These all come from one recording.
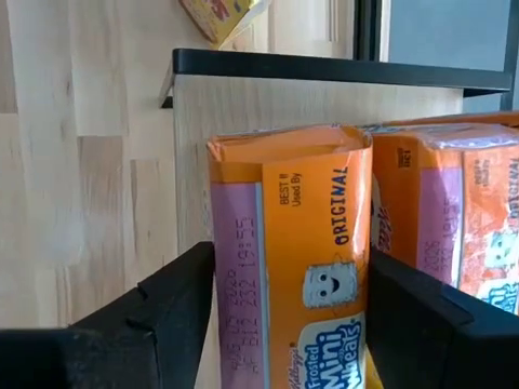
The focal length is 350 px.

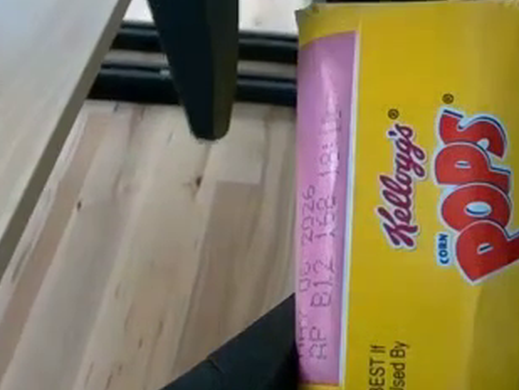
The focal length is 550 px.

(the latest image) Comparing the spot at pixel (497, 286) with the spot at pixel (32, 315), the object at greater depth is the spot at pixel (32, 315).
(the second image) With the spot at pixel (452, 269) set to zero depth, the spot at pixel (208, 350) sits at 29 cm.
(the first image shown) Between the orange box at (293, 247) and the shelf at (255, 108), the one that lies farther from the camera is the shelf.
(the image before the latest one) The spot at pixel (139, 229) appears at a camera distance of 33 cm.
